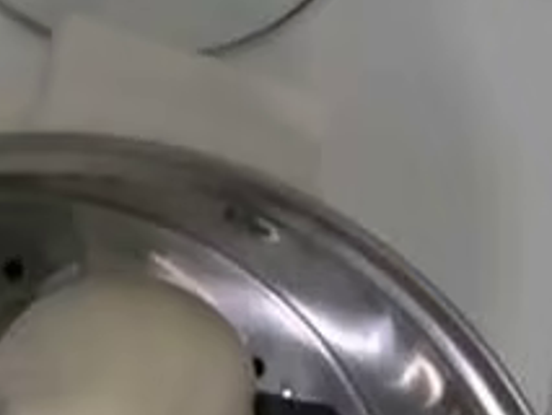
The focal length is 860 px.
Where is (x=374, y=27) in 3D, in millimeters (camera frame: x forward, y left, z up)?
(478, -49, 95)

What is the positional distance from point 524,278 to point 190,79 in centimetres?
21.9

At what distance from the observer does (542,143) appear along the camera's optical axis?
0.52m

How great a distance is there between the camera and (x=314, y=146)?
0.45m

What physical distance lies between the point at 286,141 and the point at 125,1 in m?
0.11

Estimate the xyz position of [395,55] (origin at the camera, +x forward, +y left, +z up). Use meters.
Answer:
(0.482, -0.060, 0.080)

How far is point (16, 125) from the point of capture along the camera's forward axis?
0.38 m

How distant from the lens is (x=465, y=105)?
501mm

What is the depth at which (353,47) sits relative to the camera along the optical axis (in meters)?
0.47

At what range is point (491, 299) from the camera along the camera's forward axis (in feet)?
1.63

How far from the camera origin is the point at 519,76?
1.708 feet

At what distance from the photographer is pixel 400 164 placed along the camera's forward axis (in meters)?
0.48

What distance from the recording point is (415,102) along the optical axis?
48.6 centimetres

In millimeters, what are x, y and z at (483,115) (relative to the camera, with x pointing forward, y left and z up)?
(506, -109, 50)
